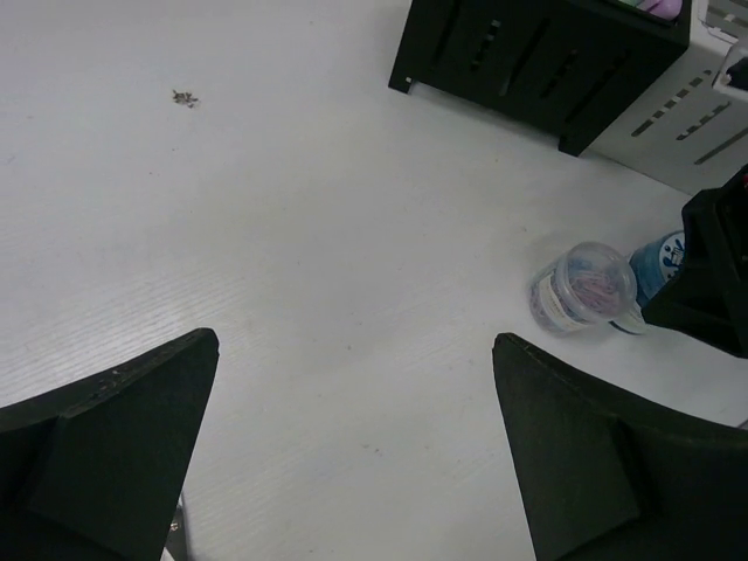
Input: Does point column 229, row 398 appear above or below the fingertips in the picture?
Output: Below.
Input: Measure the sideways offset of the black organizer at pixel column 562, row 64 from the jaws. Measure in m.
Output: Right 0.150 meters.
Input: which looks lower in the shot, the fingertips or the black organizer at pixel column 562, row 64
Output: The fingertips.
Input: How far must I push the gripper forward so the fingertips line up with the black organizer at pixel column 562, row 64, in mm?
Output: 267 millimeters.
